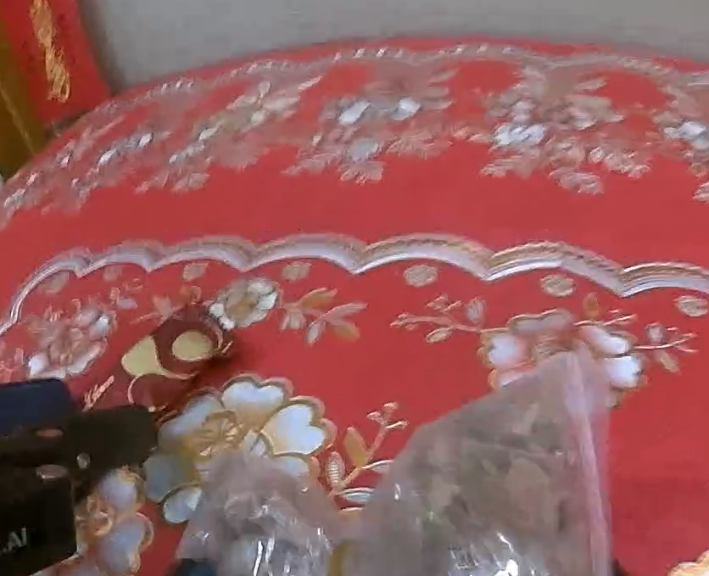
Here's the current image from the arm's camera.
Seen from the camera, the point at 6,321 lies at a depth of 9.7 inches.
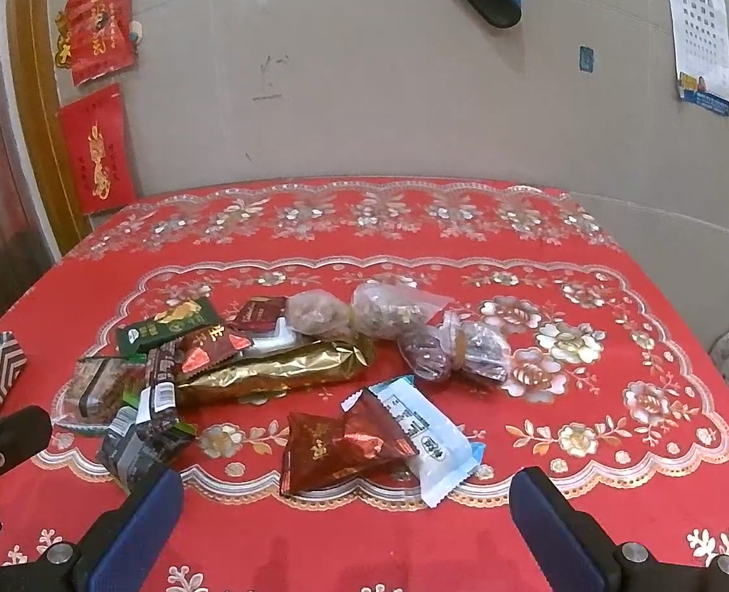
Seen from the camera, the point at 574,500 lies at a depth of 7.4 inches.
